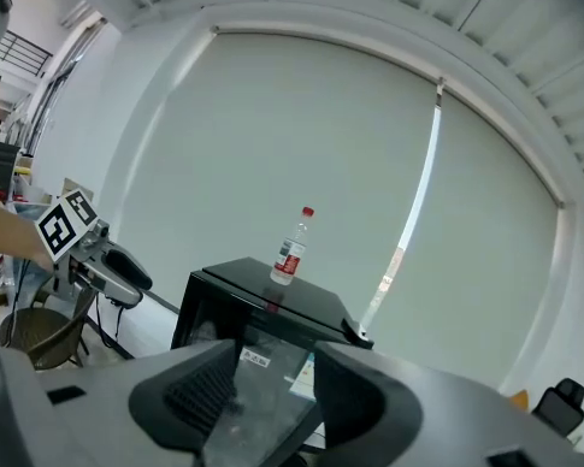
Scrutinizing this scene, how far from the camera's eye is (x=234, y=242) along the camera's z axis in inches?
38.02

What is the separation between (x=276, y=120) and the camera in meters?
0.96

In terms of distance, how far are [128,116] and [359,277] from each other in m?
1.71

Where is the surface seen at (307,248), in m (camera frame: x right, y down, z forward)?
(0.082, 0.078, 0.942)

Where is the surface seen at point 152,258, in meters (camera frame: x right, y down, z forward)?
(-0.931, 0.147, 0.999)

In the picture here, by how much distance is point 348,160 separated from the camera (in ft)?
3.08

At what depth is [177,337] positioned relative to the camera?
0.31m

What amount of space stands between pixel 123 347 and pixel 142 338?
263mm

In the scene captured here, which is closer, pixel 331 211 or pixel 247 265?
pixel 247 265

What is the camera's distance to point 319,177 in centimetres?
94.4

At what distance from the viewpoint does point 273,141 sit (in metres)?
0.96

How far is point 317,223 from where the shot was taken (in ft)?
3.08

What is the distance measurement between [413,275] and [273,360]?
92.7 cm

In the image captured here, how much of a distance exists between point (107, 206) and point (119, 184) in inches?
6.68

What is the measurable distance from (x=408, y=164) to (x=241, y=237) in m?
1.02

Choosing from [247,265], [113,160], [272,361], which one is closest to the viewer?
[272,361]

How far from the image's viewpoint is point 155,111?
3.167 ft

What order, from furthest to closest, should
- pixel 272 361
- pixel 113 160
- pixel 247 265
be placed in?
1. pixel 113 160
2. pixel 247 265
3. pixel 272 361

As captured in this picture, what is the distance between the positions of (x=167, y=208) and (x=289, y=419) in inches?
47.51

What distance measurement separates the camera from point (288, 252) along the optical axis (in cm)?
49.1

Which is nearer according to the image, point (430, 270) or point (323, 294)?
point (323, 294)

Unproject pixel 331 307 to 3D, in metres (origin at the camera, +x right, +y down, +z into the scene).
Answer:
(0.114, 0.205, 0.478)

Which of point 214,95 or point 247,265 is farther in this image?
point 214,95
